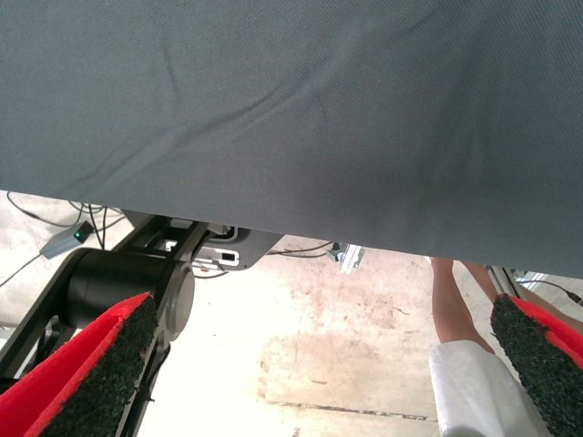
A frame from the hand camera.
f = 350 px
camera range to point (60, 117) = 0.192 meters.
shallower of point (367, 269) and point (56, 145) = Point (56, 145).
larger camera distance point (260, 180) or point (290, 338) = Point (290, 338).
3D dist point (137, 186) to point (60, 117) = 0.054 meters.
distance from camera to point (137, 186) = 0.216 meters.
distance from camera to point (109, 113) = 0.189 meters.
